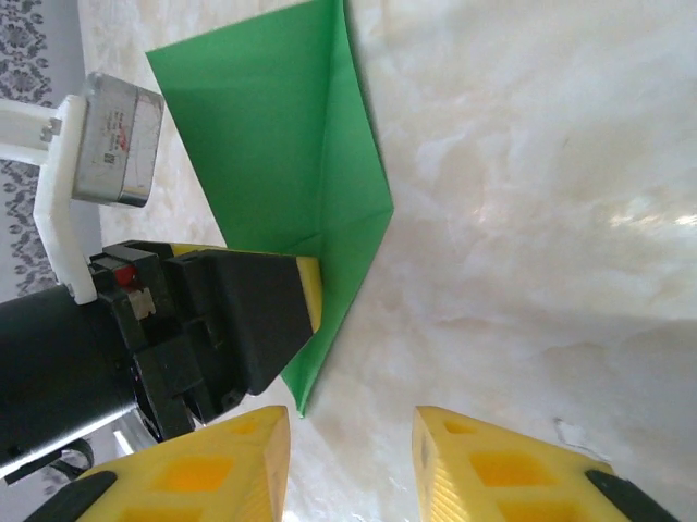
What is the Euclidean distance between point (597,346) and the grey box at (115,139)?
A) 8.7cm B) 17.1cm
B) 17.1cm
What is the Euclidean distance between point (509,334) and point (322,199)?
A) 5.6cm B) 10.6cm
B) 10.6cm
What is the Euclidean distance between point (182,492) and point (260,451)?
1.4cm.
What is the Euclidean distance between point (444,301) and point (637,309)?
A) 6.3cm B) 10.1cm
A) 6.3cm
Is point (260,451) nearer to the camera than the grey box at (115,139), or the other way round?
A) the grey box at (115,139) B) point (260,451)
B) point (260,451)
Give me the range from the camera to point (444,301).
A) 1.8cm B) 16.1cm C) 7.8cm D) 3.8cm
B) 16.1cm
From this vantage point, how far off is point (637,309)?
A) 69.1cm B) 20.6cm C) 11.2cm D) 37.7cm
C) 11.2cm
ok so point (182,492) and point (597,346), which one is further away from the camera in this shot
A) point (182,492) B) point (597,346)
B) point (597,346)
